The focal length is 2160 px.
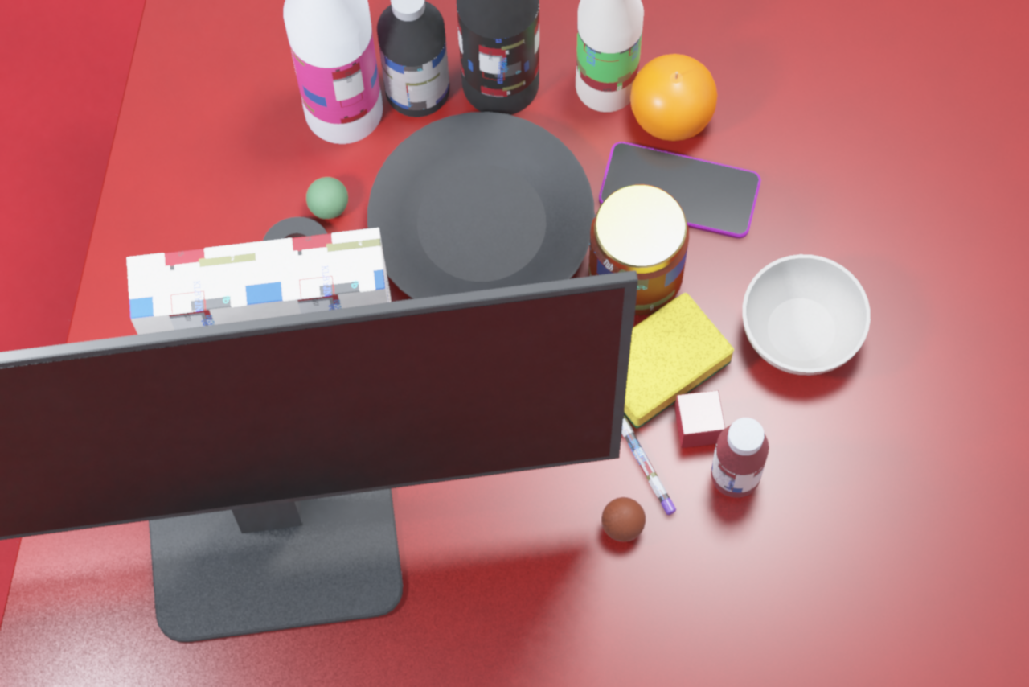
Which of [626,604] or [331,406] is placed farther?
[626,604]

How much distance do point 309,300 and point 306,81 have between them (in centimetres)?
33.7

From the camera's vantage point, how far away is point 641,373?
196.1cm

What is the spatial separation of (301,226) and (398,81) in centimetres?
16.5

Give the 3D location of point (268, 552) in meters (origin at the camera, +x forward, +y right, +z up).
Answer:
(1.925, -0.219, -0.186)

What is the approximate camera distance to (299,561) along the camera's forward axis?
6.303 feet

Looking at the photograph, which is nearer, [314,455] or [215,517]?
[314,455]

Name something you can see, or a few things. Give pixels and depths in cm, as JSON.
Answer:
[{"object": "block", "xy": [698, 418], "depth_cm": 193.7}, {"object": "ball", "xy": [623, 519], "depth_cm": 190.2}]

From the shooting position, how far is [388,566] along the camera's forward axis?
6.294 feet

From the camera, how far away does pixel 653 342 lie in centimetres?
197.2

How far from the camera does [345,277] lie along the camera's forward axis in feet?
5.66

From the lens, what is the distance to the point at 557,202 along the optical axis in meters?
2.05

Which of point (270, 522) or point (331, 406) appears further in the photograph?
point (270, 522)

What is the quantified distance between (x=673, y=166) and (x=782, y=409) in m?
0.26

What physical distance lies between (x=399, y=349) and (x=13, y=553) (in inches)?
53.47

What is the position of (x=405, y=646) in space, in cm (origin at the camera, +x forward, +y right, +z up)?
(190.1, -9.6, -26.7)

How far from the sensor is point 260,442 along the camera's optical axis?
66.48 inches

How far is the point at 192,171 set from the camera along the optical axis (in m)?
2.08
